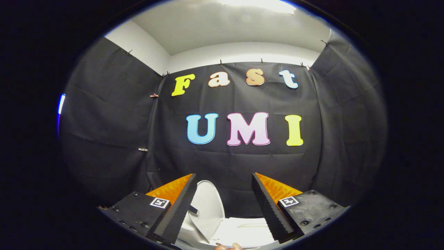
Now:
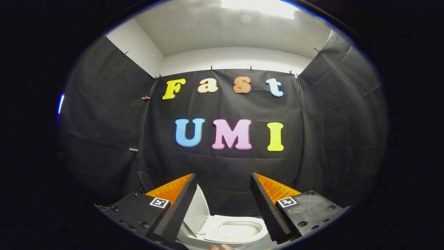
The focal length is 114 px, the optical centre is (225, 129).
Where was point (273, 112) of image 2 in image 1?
[290, 104]
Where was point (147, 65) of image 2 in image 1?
[153, 63]
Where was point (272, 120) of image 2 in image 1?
[289, 112]
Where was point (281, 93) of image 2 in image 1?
[296, 84]
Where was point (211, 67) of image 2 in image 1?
[220, 61]
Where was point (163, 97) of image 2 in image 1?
[173, 93]
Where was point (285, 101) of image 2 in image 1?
[301, 93]
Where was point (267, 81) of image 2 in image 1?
[280, 73]
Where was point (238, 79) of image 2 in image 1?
[250, 72]
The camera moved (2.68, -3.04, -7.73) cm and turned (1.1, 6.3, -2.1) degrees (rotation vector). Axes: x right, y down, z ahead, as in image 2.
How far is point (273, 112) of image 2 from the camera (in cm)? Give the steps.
In image 1: (290, 104)
Lens distortion: too large to triangulate
Depth by eye ≈ 105.8 cm
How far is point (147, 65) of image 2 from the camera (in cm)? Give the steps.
In image 1: (153, 63)
Lens distortion: too large to triangulate
Depth by eye ≈ 133.7 cm
